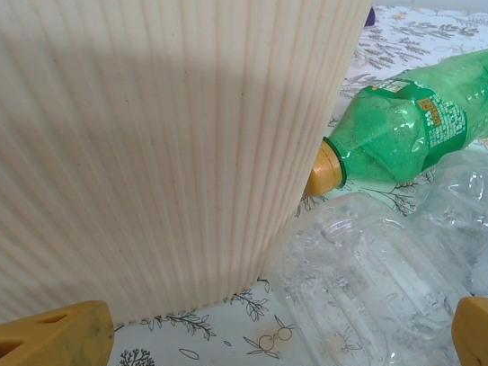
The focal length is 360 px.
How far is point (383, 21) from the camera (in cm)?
38.3
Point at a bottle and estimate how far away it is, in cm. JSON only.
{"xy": [401, 122], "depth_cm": 19.0}
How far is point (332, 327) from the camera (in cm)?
16.2
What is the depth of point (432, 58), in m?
0.341
